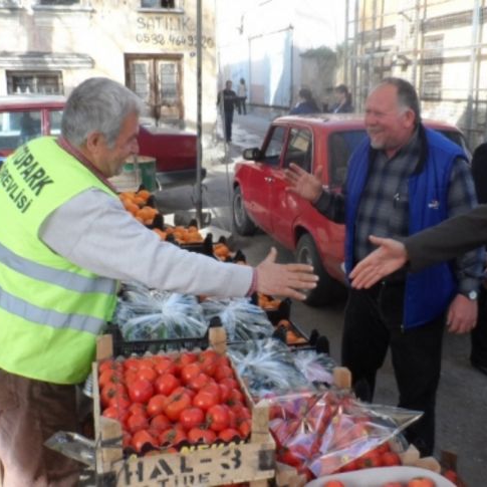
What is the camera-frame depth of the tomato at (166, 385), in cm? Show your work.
Edge pixels: (154, 383), (179, 383)
True span across the view ≈ 8.4 cm
Apparent span = 179 − 154 = 25 px
Focal length ≈ 630 px
Distance = focal length × true span ÷ apparent span = 630 × 8.4 ÷ 25 = 211.7 cm
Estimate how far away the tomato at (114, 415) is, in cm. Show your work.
Edge pixels: (103, 410), (126, 419)
True span across the view ≈ 7.6 cm
Apparent span = √((126 − 103)² + (419 − 410)²) = 25 px
Distance = focal length × true span ÷ apparent span = 630 × 7.6 ÷ 25 = 191.5 cm
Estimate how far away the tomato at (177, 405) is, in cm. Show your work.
Edge pixels: (187, 393), (166, 415)
True span across the view ≈ 9.8 cm
Apparent span = √((187 − 166)² + (415 − 393)²) = 30 px
Distance = focal length × true span ÷ apparent span = 630 × 9.8 ÷ 30 = 205.8 cm
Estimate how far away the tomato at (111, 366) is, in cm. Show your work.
Edge pixels: (98, 368), (121, 365)
True span across the view ≈ 8.4 cm
Apparent span = √((121 − 98)² + (368 − 365)²) = 23 px
Distance = focal length × true span ÷ apparent span = 630 × 8.4 ÷ 23 = 230.1 cm
